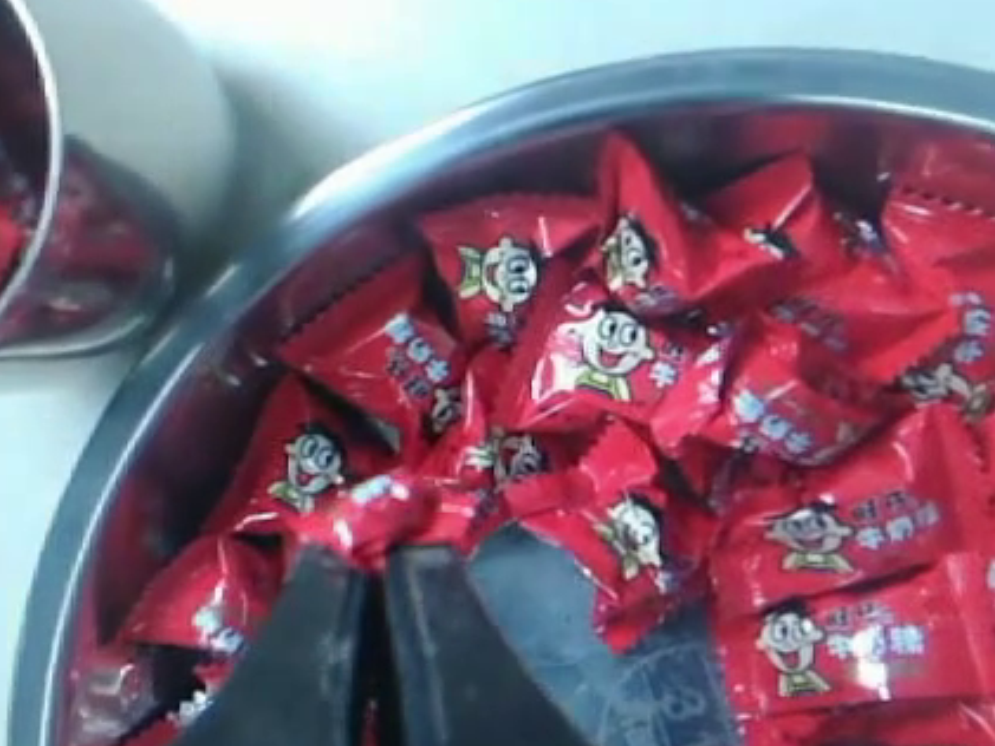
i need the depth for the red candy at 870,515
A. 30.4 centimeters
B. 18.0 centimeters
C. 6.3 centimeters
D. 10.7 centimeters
B. 18.0 centimeters
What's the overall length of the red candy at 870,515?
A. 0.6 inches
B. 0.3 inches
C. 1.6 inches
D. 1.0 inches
C. 1.6 inches
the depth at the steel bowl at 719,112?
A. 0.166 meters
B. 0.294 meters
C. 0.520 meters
A. 0.166 meters
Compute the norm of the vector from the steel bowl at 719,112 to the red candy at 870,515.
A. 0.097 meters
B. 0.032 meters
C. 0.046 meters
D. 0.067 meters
D. 0.067 meters
